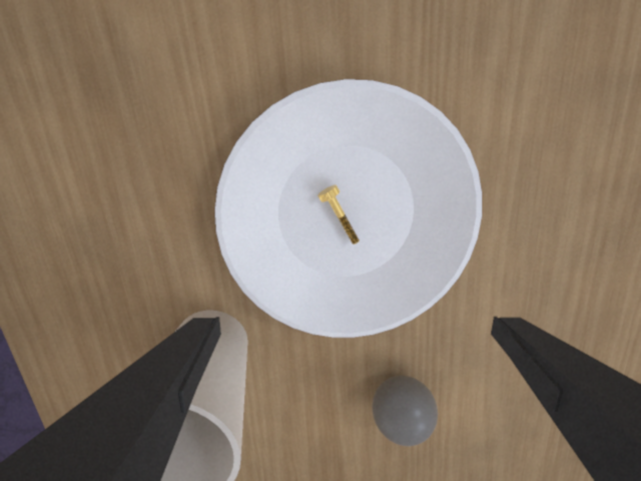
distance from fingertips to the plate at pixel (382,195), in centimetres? 12.7 centimetres
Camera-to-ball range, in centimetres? 22.1 centimetres
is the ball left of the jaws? no
